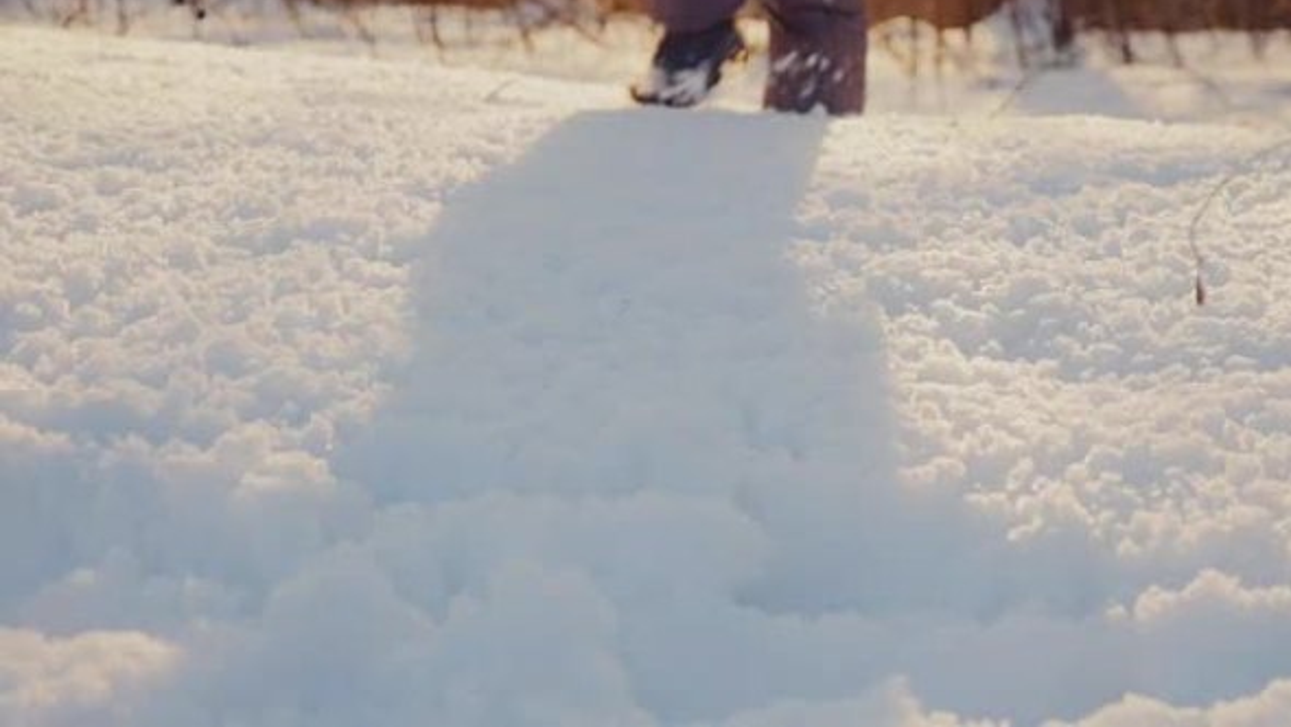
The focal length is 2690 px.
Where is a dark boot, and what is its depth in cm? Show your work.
Position in the image: (688, 66)
Edge pixels: (640, 101), (736, 29)
Apparent size = √((736 − 640)² + (101 − 29)²) = 120 px
Real size ≈ 19.0 cm
Depth = focal length × real size ÷ apparent size = 2690 × 19.0 ÷ 120 = 425.9 cm
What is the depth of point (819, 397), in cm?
296.9
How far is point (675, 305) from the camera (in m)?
3.156
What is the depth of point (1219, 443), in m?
2.898
